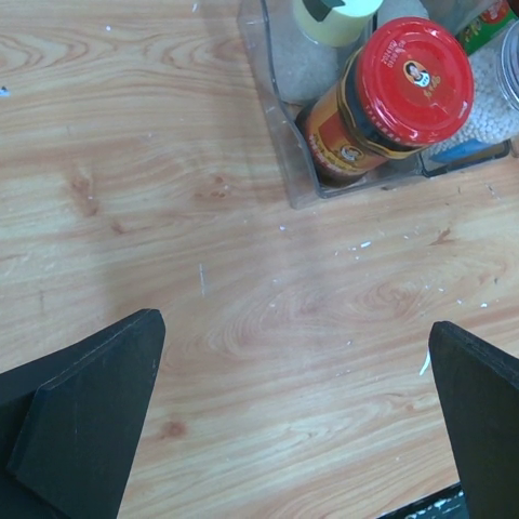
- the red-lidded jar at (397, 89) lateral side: right
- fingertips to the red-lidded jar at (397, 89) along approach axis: 13.3 cm
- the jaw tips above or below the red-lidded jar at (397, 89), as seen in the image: below
